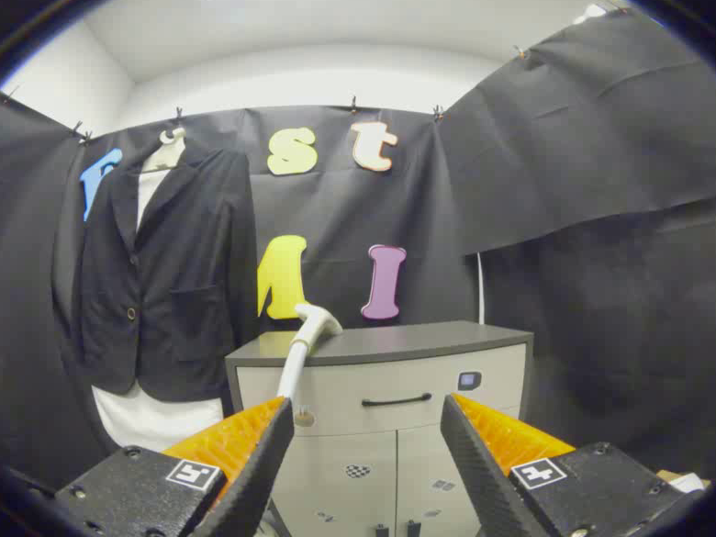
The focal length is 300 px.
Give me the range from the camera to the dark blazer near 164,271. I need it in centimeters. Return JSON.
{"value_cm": 48.9}
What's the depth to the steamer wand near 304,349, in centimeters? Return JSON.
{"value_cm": 41.7}
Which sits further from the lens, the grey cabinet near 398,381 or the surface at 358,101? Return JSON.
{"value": "surface at 358,101"}
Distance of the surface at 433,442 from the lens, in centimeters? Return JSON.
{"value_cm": 41.8}
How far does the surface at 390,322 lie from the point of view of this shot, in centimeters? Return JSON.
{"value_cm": 110.4}
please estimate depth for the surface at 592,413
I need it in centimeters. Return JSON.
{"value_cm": 50.0}
